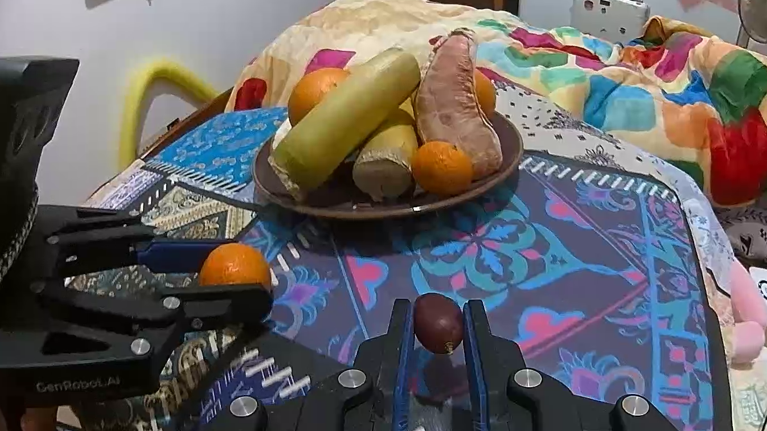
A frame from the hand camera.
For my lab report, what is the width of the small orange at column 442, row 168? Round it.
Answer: 3 cm.
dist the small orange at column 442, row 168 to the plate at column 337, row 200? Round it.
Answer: 7 cm.
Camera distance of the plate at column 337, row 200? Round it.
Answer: 21 cm.
